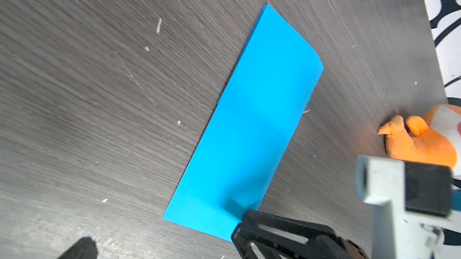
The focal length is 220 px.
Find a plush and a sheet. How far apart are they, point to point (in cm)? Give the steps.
Plush: pixel (435, 143), depth ≈ 37.7 cm
Sheet: pixel (248, 125), depth ≈ 21.7 cm
Difference across the image ≈ 35.1 cm
Depth difference = 37.7 − 21.7 = 16.0 cm
Distance = √(difference across the image² + depth difference²) = √(35.1² + 16.0²) = 38.6 cm
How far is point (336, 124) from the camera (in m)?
0.303
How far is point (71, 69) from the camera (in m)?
0.135
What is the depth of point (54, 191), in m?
0.138
